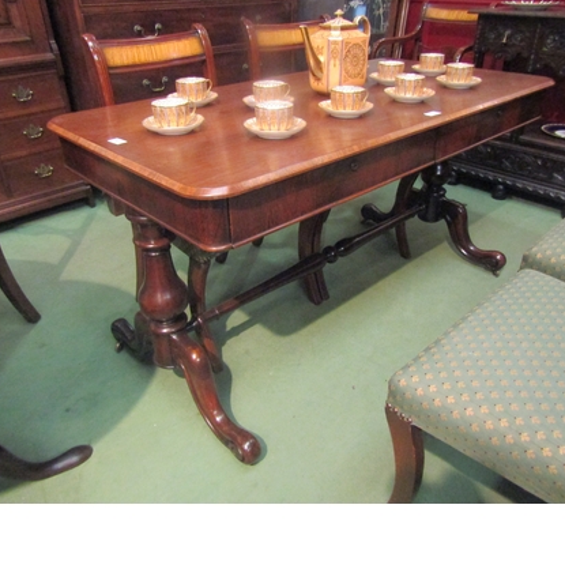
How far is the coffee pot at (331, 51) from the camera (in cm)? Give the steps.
Opposite edges: (338, 9), (338, 86)
Actual span: about 23.1 cm
Apparent span = 86 - 9 = 77 px
Focal length: about 490 px
Depth = focal length * actual span / apparent span = 490 * 23.1 / 77 = 147.0 cm
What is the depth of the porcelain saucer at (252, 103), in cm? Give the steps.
Opposite edges: (242, 101), (294, 102)
Actual span: about 15.1 cm
Apparent span = sqrt((294 - 242)^2 + (102 - 101)^2) = 52 px
Depth = focal length * actual span / apparent span = 490 * 15.1 / 52 = 142.3 cm
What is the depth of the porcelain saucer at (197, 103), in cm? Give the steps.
Opposite edges: (166, 96), (218, 93)
Actual span: about 15.2 cm
Apparent span = sqrt((218 - 166)^2 + (96 - 93)^2) = 52 px
Depth = focal length * actual span / apparent span = 490 * 15.2 / 52 = 143.2 cm
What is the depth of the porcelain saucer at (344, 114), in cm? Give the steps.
Opposite edges: (318, 106), (372, 109)
Actual span: about 14.2 cm
Apparent span = sqrt((372 - 318)^2 + (109 - 106)^2) = 54 px
Depth = focal length * actual span / apparent span = 490 * 14.2 / 54 = 128.9 cm
